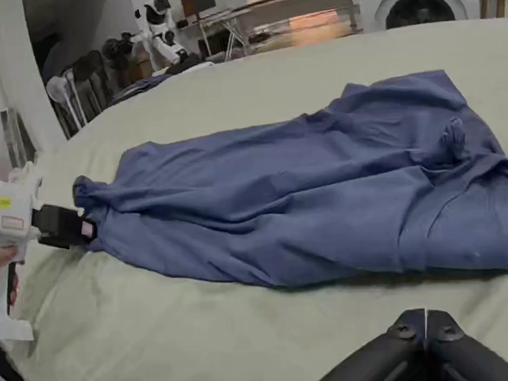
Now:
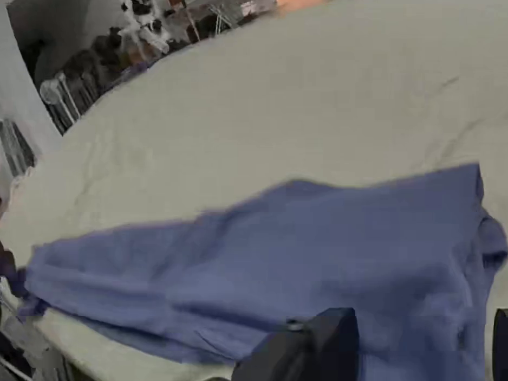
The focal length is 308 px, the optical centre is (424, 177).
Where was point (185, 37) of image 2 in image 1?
[196, 50]
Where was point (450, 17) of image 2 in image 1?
[486, 73]
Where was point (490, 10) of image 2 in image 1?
out of view
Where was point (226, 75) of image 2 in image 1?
[236, 114]
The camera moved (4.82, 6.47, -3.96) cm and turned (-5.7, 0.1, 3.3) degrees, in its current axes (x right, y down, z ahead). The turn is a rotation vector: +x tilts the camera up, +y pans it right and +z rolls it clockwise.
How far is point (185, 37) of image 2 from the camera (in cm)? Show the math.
Same point in image 1: (196, 50)
Lens distortion: too large to triangulate
Estimated depth ≈ 409.4 cm
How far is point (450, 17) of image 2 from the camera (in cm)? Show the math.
Same point in image 1: (486, 73)
Lens distortion: too large to triangulate
Estimated depth ≈ 54.6 cm
